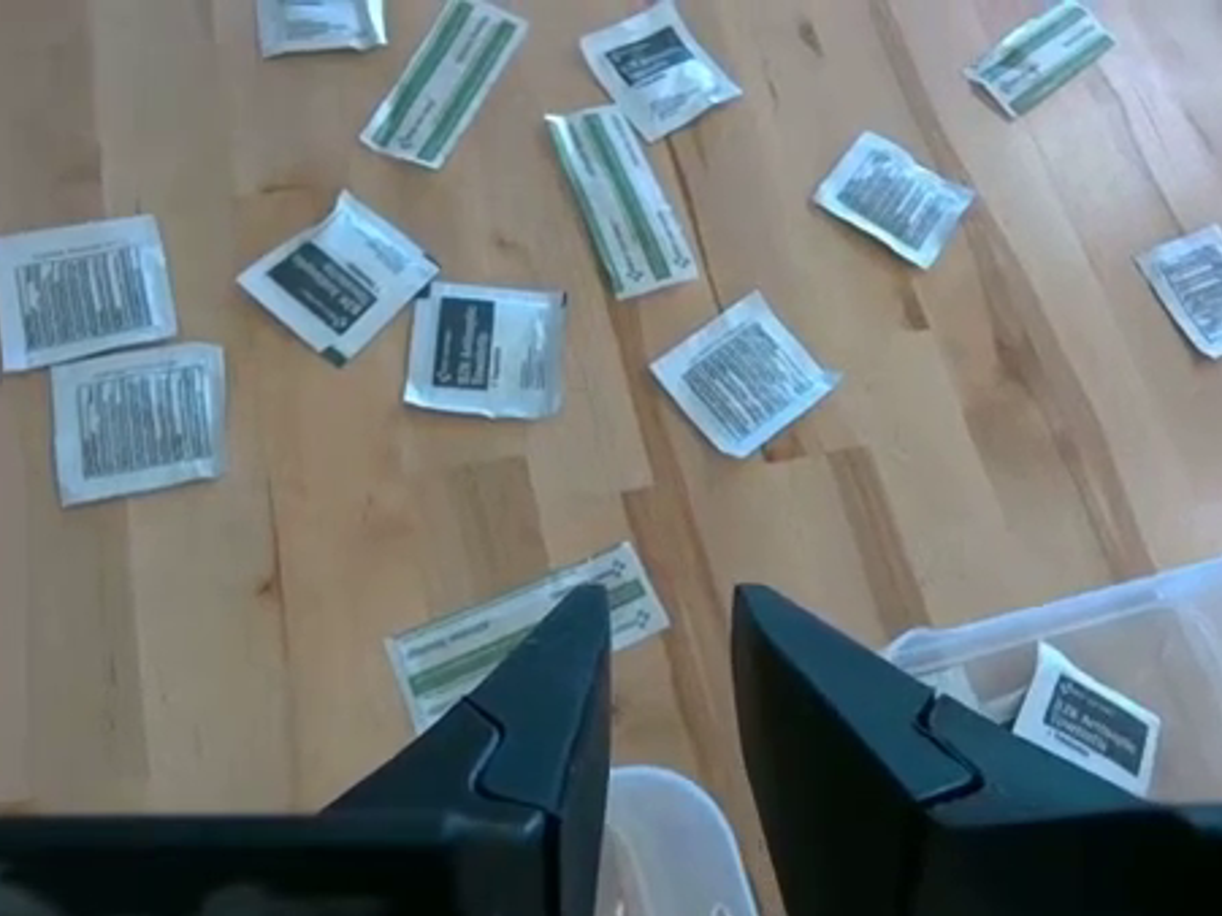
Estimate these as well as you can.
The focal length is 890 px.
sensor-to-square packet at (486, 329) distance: 0.328 meters
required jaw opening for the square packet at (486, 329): 0.056 meters
